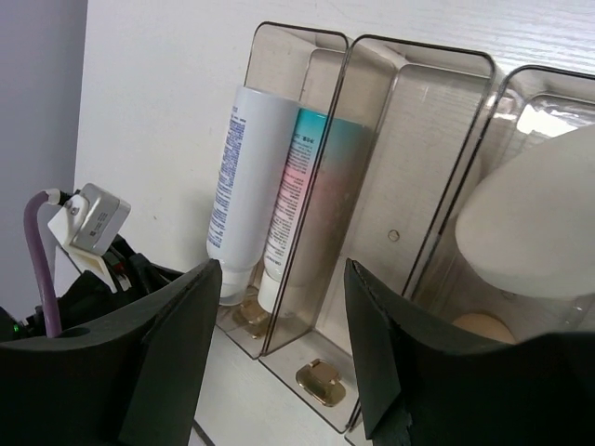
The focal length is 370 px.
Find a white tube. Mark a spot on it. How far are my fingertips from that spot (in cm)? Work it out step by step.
Where the fingertips would meet: at (282, 269), depth ≈ 14.9 cm
White tube: at (263, 116), depth ≈ 22.8 cm
Ahead = object depth - fingertip depth = 22.8 - 14.9 = 7.9 cm
Right of the fingertips ≈ -1.5 cm
Down from the fingertips ≈ -8.7 cm
Straight-line distance = √(ahead² + right² + down²) = √(7.9² + (-1.5)² + (-8.7)²) = 11.8 cm
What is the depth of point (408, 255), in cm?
25.4
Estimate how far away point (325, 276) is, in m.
0.30
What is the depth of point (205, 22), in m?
0.36
